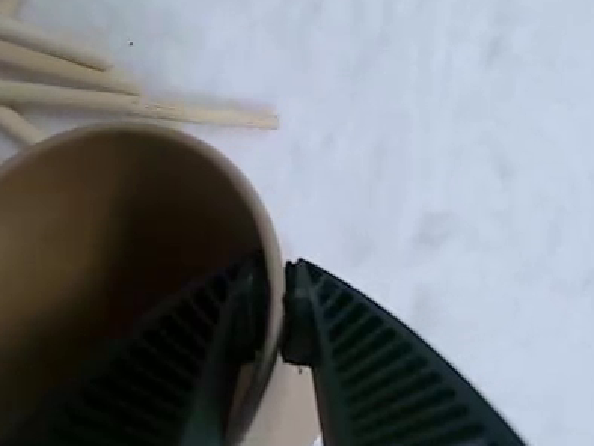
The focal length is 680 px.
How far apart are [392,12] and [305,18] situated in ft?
0.082

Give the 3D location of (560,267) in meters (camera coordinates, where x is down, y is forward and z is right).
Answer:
(0.014, 0.214, 0.081)

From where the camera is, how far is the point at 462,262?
21.0 cm

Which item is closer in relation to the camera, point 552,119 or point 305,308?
point 305,308

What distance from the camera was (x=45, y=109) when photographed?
0.184 meters

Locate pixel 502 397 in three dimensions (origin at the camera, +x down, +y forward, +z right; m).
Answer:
(0.055, 0.221, 0.065)

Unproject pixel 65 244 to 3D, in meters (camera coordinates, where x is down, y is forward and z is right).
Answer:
(0.005, 0.163, -0.055)

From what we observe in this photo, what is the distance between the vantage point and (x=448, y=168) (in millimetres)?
202

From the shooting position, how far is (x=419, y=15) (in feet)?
0.627

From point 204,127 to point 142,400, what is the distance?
0.353 ft

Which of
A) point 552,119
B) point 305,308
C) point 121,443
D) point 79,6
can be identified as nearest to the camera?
point 121,443

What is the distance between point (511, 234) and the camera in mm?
209

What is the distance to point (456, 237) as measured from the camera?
0.208 metres

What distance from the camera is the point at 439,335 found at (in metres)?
0.214

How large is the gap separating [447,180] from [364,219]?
27 millimetres

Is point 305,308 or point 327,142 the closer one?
point 305,308

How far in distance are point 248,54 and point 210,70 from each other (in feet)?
0.037

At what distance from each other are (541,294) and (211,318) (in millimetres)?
133

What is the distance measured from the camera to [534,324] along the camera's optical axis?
0.713ft

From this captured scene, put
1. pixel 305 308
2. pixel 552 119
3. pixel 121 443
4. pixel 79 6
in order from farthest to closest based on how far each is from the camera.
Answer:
pixel 552 119 > pixel 79 6 > pixel 305 308 > pixel 121 443

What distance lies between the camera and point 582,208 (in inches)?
8.29

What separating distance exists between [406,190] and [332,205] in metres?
0.022

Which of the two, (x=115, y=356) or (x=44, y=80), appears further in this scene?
(x=44, y=80)
